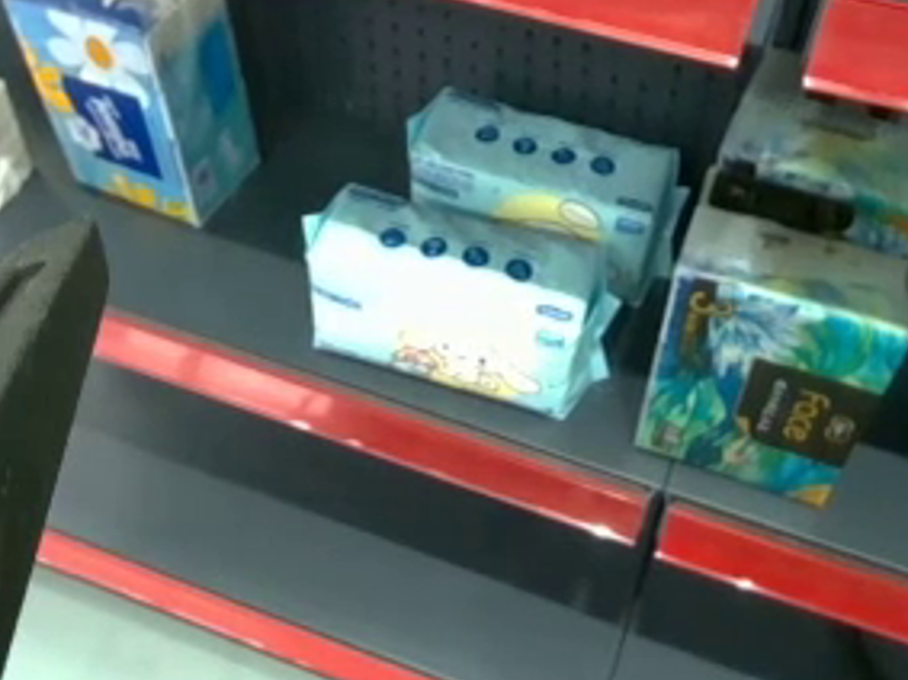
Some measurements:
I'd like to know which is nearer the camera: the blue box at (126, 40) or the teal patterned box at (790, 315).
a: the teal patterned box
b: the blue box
a: the teal patterned box
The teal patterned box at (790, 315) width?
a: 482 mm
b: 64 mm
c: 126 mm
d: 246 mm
c: 126 mm
